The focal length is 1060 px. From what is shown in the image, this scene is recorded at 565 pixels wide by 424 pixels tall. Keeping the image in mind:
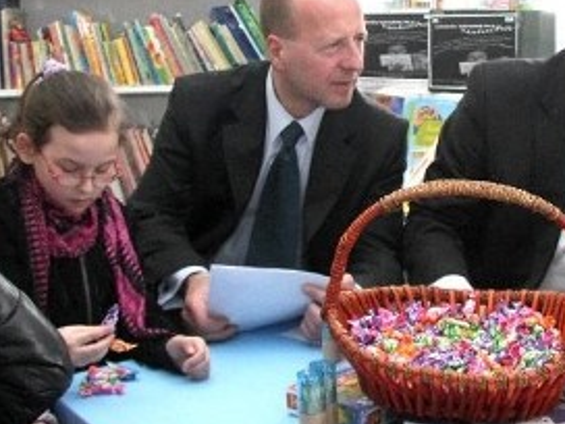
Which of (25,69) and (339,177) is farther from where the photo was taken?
(25,69)

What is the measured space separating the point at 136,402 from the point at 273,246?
2.78 ft

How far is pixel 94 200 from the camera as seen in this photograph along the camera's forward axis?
2.08 meters

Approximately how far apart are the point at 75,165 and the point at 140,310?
30cm

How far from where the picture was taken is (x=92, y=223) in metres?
2.07

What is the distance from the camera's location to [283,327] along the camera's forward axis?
6.37ft

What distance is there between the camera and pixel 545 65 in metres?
2.38

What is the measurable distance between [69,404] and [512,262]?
1.11 meters

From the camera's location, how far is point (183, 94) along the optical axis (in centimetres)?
251

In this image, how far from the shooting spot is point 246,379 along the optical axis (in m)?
1.65

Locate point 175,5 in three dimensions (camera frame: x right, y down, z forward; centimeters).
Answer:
(-45, -88, 450)

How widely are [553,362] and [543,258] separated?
1007mm

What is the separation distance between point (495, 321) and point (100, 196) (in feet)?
3.08

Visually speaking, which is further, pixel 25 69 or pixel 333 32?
pixel 25 69

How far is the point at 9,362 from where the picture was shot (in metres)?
1.46

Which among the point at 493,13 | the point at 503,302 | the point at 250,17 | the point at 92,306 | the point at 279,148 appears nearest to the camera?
the point at 503,302

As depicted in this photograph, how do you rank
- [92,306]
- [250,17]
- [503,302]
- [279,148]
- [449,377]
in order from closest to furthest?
[449,377] < [503,302] < [92,306] < [279,148] < [250,17]

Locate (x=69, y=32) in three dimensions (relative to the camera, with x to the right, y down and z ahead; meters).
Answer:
(-0.84, -0.72, 4.28)

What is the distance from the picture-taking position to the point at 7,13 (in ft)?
14.0

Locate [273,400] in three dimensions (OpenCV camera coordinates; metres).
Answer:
(-0.01, 0.27, 1.54)

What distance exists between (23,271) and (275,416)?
0.71m

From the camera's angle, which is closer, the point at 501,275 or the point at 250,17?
the point at 501,275

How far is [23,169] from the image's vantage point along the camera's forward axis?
6.76 feet
